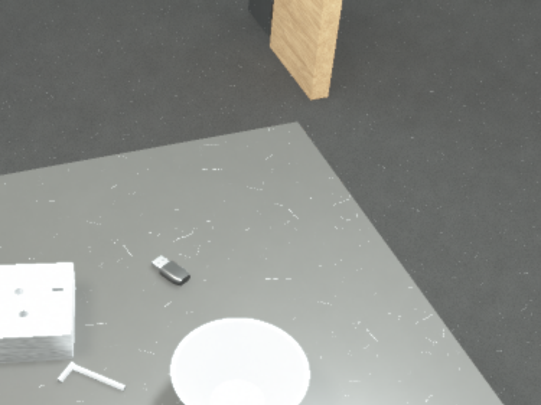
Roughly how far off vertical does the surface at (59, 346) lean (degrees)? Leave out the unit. 0
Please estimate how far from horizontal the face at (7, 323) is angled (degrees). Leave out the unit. 0
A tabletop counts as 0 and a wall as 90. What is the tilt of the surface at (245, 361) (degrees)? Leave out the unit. 55
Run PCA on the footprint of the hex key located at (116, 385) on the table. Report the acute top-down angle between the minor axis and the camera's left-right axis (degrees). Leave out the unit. 70
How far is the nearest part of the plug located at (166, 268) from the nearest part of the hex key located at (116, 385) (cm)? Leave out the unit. 11.6
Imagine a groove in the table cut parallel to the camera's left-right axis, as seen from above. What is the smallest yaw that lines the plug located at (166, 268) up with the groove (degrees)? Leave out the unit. 41
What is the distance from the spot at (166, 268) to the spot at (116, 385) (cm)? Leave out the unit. 13.0
